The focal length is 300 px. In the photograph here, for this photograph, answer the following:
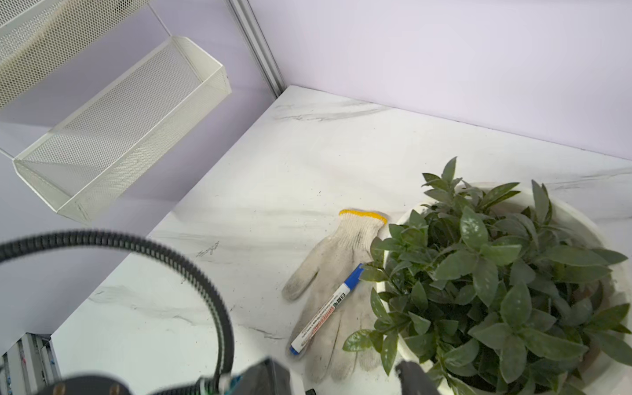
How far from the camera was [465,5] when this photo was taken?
36.8 centimetres

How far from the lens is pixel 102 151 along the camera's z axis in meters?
0.541

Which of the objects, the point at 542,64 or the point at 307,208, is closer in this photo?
the point at 542,64

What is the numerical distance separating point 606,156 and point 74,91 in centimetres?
79.8

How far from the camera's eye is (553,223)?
0.221 metres

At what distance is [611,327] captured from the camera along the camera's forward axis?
0.164m

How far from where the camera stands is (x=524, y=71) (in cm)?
37.2

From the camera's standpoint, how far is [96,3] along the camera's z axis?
1.318ft

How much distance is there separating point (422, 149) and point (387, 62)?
15.4 centimetres

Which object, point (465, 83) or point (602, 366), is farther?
point (465, 83)

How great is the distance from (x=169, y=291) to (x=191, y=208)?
17.1cm

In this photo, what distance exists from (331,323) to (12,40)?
48.1cm

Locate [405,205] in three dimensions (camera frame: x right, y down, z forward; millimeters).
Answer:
(136, 12, 440)

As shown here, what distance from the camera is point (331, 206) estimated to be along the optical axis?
0.495 m

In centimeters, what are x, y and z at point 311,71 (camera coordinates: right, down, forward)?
(-0.8, -26.2, 67.6)

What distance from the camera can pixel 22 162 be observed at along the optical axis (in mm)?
485

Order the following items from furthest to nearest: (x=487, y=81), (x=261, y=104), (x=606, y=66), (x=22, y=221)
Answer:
1. (x=261, y=104)
2. (x=22, y=221)
3. (x=487, y=81)
4. (x=606, y=66)

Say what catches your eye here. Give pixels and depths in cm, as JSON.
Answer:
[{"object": "plant", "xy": [497, 283], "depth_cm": 15.6}]
